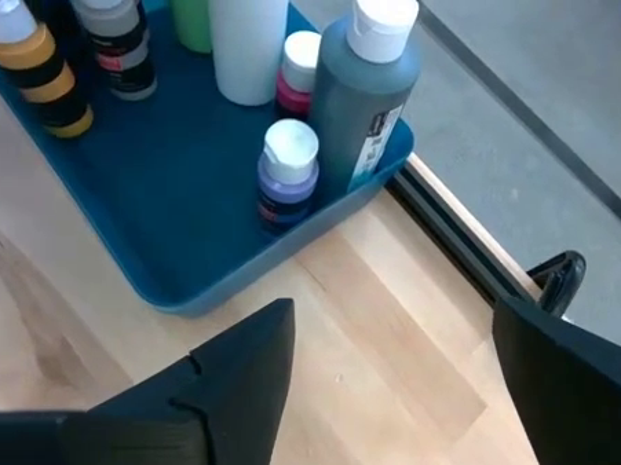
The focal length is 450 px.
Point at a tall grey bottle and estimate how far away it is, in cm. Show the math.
Position in the image: (365, 90)
Edges: (313, 92), (403, 106)
Size in pixels = √((403 − 313)² + (106 − 92)²) = 91 px
Actual size ≈ 4.5 cm
Depth = focal length × actual size / size in pixels = 450 × 4.5 / 91 = 22.3 cm
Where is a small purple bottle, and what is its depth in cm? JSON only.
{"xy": [288, 174], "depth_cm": 23.0}
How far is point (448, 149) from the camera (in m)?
1.44
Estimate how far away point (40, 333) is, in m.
0.26
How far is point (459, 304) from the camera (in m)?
0.32
